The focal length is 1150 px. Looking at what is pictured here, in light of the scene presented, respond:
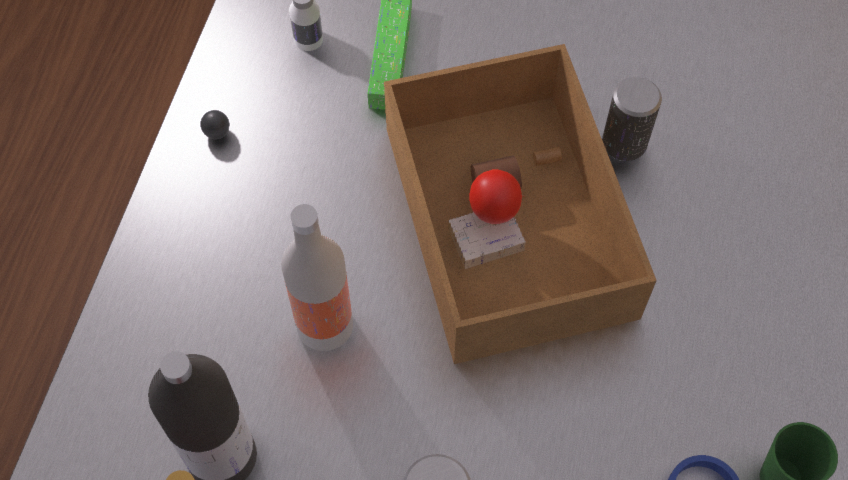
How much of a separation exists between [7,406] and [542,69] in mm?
1240

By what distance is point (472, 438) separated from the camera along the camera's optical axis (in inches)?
57.76

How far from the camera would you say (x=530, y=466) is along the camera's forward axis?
1450 mm

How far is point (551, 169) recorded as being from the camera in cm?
165.1

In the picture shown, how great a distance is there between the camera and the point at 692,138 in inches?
66.09

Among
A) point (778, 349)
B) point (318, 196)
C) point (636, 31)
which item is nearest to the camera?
point (778, 349)

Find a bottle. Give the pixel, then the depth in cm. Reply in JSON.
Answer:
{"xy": [316, 283], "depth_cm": 135.2}

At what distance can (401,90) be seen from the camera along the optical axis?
159.4cm

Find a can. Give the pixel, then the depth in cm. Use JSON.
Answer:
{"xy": [631, 118], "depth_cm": 156.1}

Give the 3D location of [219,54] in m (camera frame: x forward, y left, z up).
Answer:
(1.750, 0.311, 0.282)

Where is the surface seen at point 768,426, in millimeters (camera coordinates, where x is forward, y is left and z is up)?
(1474, -442, -239)

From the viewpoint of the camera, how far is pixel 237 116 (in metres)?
1.70

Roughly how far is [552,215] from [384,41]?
0.37 metres

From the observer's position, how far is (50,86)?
99.69 inches

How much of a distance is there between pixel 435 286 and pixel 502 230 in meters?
0.13

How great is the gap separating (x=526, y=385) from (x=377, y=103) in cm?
47.9

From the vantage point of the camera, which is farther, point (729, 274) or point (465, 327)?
point (729, 274)

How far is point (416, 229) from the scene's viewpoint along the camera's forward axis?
5.227 ft

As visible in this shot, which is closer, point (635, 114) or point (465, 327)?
point (465, 327)
